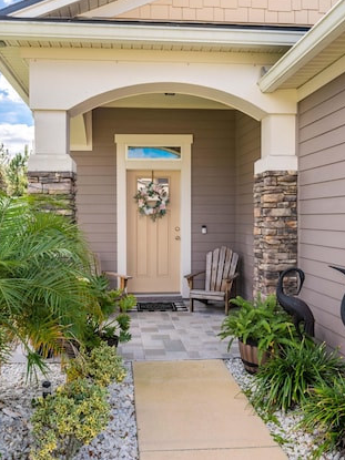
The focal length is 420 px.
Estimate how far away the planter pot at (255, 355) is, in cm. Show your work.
Opposite edges: (253, 344), (253, 374)
Actual span ≈ 24.8 cm
Span in pixels = 374 − 344 = 30 px
Distance from the camera = focal length × actual span / span in pixels = 420 × 24.8 / 30 = 347.2 cm
